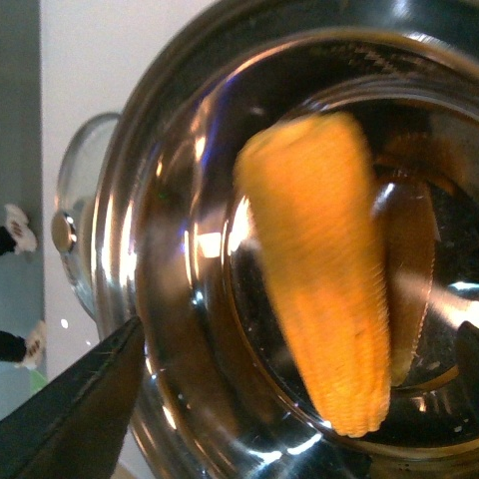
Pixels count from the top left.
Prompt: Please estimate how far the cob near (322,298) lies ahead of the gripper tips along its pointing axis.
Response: About 1.9 in.

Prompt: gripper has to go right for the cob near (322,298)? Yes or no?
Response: Yes.

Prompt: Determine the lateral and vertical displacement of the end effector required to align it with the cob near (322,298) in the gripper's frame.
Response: 0.6 in right, then 1.1 in down.

